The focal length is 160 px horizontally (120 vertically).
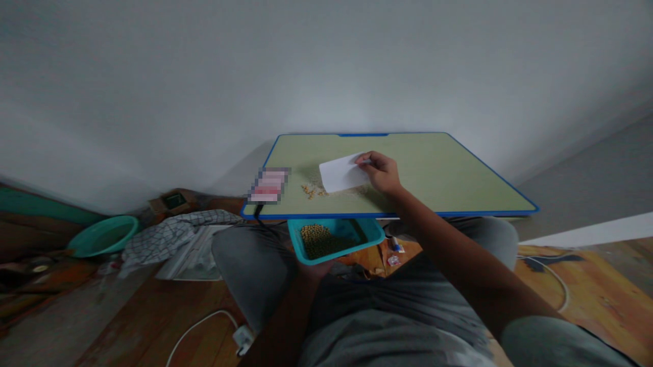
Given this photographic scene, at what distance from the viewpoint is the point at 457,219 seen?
17.92 inches

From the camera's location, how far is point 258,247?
16.77 inches

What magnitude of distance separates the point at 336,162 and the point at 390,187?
138 mm

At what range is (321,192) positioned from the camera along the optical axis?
0.38 metres

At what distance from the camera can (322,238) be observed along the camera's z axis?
0.41 metres

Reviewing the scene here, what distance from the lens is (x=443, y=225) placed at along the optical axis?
0.27m

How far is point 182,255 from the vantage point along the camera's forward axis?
0.80m

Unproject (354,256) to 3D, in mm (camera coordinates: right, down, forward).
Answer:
(153, 537, 873)

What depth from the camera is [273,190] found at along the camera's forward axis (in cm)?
37.1

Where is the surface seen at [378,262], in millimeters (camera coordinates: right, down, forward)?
(279, 562, 840)

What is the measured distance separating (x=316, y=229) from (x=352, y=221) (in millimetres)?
104

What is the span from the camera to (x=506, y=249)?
0.35 metres

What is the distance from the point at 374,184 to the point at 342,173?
8.6 centimetres

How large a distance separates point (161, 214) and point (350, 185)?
120.2cm

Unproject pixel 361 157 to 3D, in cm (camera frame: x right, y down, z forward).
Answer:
(7.4, -7.3, 33.5)

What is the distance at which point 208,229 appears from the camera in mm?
892

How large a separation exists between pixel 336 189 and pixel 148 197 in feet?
4.24

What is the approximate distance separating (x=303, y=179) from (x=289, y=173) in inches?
2.07
